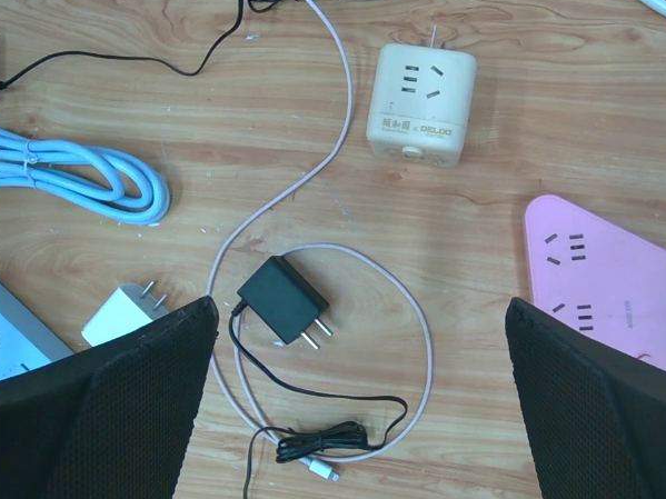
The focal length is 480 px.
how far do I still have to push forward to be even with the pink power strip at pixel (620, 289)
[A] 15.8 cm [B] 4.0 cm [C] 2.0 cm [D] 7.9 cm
[D]

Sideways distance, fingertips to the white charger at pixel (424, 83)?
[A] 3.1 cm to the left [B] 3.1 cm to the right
[B]

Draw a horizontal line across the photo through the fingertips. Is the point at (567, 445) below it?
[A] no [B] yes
[B]

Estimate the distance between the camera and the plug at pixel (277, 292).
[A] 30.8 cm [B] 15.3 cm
[A]

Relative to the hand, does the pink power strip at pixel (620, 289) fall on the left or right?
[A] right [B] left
[A]

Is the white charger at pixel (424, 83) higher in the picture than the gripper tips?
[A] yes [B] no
[A]

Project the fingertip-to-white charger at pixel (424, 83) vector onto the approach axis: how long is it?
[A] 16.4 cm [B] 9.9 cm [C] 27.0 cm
[A]

